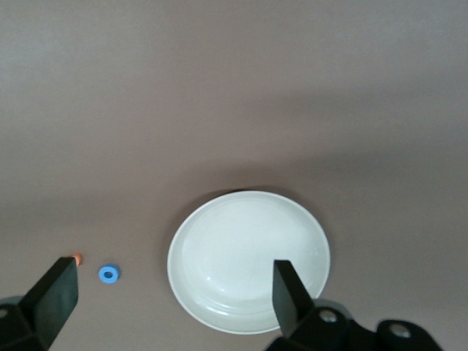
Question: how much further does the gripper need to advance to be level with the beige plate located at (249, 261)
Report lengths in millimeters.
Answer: 250 mm

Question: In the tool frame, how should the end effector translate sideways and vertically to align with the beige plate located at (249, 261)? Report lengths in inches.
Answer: 3.0 in right and 4.7 in down

